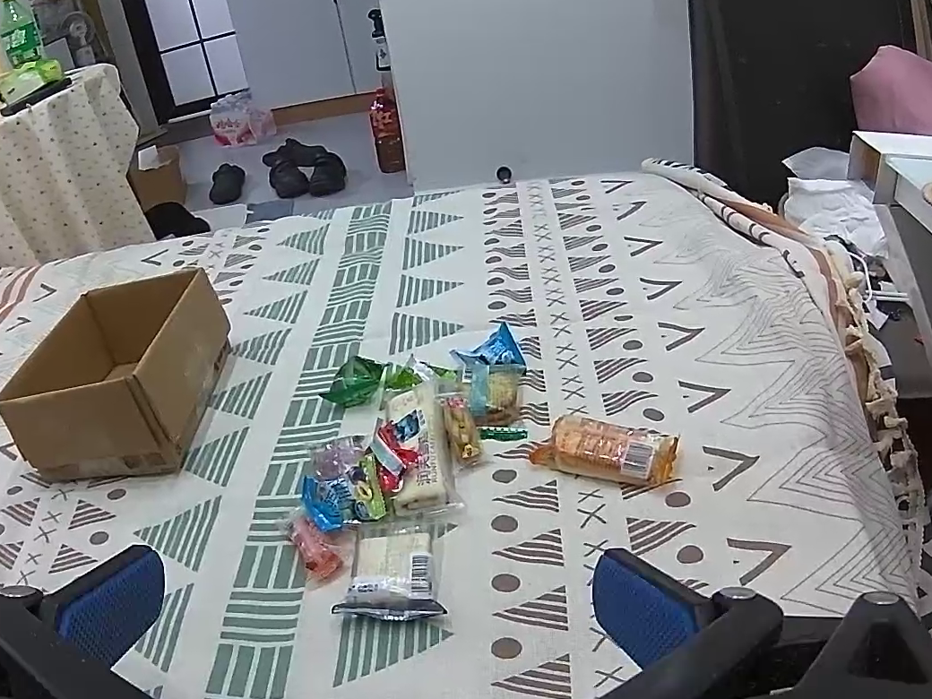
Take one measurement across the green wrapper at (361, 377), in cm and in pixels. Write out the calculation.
Real size ≈ 5.2 cm
Edges: (339, 407), (375, 360)
Size in the image = √((375 − 339)² + (407 − 360)²) = 59 px
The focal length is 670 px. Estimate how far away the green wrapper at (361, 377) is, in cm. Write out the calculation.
Depth = focal length × real size ÷ size in the image = 670 × 5.2 ÷ 59 = 59.1 cm
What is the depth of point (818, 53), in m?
0.665
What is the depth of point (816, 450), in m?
0.399
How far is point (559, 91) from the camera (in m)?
1.633
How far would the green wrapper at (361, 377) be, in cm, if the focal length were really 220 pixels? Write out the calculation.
Depth = focal length × real size ÷ size in the image = 220 × 5.2 ÷ 59 = 19.4 cm
